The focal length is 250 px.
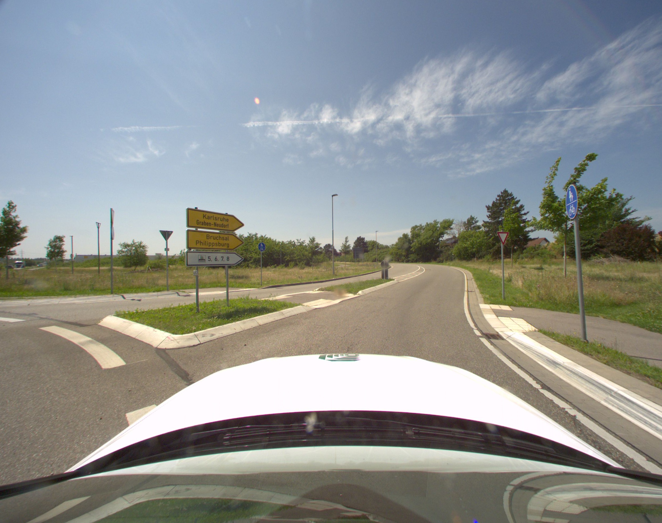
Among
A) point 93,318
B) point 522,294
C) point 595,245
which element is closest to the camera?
point 93,318

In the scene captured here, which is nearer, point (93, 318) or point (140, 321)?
point (140, 321)

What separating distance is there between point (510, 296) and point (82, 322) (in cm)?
1404

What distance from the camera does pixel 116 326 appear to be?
5.72 meters

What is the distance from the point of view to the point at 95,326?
5.88 m

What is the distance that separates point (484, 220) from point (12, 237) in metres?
61.2

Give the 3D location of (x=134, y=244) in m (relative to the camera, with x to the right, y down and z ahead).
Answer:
(-50.80, -3.96, 62.62)

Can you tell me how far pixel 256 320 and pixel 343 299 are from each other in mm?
4569

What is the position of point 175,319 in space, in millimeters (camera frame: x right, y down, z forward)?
(-3840, 1398, 5934)

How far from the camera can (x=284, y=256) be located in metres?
57.1

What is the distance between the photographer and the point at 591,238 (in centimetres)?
3368

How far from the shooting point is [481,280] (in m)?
17.2

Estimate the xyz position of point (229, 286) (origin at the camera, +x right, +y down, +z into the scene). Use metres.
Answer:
(-7.31, 1.80, 16.99)

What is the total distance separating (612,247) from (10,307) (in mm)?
50127

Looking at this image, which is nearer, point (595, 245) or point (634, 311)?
point (634, 311)

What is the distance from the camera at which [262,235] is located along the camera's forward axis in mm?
66661

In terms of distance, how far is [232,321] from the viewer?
565 centimetres

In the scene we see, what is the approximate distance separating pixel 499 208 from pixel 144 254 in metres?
82.4

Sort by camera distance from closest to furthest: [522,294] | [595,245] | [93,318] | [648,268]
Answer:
[93,318] → [522,294] → [648,268] → [595,245]

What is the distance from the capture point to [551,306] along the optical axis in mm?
8122

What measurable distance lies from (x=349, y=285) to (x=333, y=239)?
1208 cm

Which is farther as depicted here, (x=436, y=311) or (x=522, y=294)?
(x=522, y=294)

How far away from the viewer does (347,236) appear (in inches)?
1660
